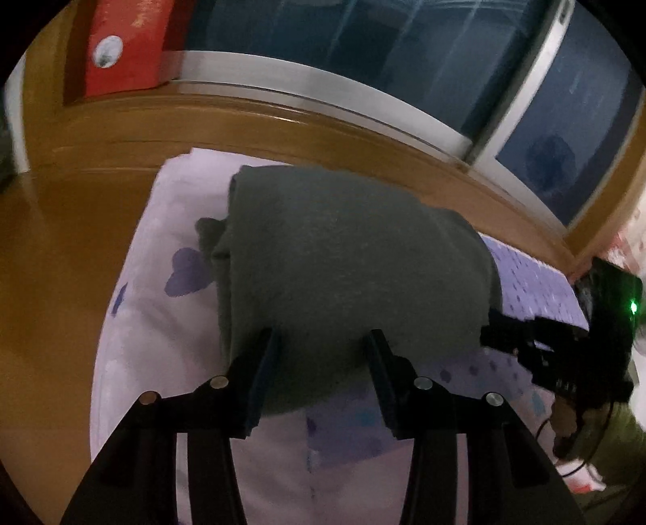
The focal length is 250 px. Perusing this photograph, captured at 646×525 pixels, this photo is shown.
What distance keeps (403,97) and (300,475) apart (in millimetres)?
482

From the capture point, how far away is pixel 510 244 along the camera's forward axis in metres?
0.432

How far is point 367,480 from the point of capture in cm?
10.4

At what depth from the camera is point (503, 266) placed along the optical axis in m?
0.342

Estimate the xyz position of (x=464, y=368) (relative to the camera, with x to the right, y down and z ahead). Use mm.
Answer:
(128, 86, 186)

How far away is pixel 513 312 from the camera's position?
0.273m

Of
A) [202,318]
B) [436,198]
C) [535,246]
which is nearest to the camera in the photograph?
[202,318]

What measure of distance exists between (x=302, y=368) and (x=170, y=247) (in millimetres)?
130

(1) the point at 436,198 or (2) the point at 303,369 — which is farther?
(1) the point at 436,198

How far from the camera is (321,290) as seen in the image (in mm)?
122

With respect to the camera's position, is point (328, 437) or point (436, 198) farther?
point (436, 198)

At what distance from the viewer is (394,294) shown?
139 mm

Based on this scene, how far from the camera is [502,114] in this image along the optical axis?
310 millimetres

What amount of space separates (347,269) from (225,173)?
163 mm

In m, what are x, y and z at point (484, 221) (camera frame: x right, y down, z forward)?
(0.295, -0.093, 0.378)

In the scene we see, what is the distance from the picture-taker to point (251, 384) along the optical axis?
0.248 ft

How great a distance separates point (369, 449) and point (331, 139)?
0.974ft
